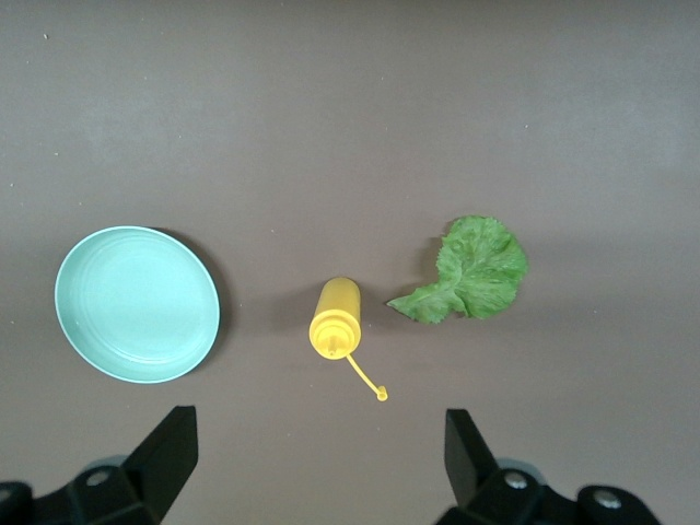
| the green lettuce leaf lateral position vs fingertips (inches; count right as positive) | 6.6 |
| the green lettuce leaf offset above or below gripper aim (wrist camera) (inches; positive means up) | 0.9 |
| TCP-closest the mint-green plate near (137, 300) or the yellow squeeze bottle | yellow squeeze bottle |
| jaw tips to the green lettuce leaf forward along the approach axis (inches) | 13.4 |
